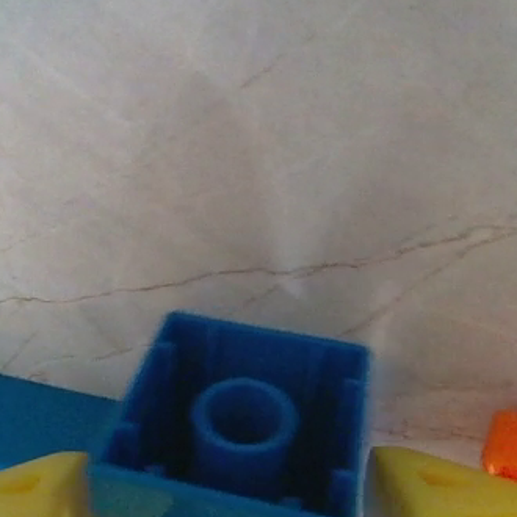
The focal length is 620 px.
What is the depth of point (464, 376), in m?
0.089
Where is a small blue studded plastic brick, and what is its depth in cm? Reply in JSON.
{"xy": [227, 466], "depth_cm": 7.8}
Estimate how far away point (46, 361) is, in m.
0.109
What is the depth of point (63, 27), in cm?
7.8
